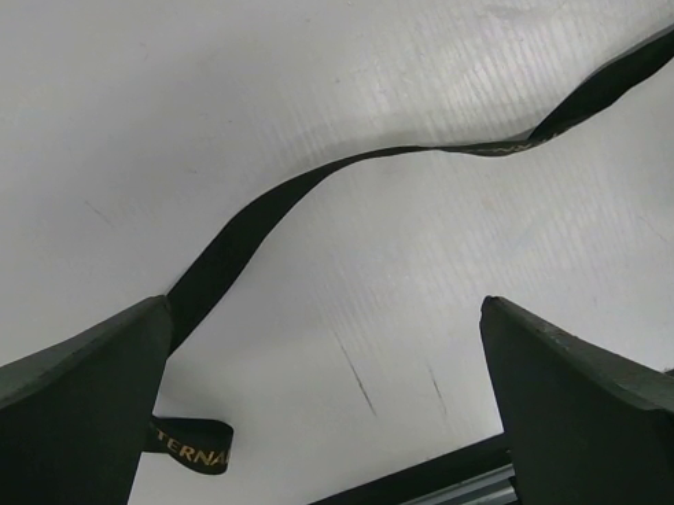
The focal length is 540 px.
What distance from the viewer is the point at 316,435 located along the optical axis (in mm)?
324

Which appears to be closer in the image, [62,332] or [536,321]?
[536,321]

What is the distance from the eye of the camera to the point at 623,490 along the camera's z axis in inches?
3.04

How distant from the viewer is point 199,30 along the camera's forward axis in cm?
26.5

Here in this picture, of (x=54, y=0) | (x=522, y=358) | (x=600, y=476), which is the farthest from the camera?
(x=54, y=0)

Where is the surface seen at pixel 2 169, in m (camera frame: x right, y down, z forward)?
(-0.179, -0.044, 0.282)

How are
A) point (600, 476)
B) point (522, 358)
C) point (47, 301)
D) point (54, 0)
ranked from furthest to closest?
point (47, 301) > point (54, 0) > point (522, 358) > point (600, 476)

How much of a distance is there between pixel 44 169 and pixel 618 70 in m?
0.300

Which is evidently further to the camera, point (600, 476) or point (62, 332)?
point (62, 332)

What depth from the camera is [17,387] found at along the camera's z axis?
0.271 feet

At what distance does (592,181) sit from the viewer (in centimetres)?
28.4

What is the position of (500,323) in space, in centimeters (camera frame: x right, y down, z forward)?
(4.0, 1.7, 13.3)

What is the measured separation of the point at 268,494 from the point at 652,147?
29.7 centimetres

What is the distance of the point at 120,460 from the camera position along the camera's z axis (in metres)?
0.113

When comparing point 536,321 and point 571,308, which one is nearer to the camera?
point 536,321

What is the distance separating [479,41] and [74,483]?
25.4cm

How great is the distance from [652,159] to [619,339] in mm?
102

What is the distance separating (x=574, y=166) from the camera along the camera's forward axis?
28.2cm

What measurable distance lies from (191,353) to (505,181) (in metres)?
0.199

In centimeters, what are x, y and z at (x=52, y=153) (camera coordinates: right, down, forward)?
(-15.0, -5.2, 28.0)

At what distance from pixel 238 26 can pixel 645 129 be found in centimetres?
21.5

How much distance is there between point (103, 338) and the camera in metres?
0.107

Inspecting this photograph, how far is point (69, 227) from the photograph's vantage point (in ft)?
0.953
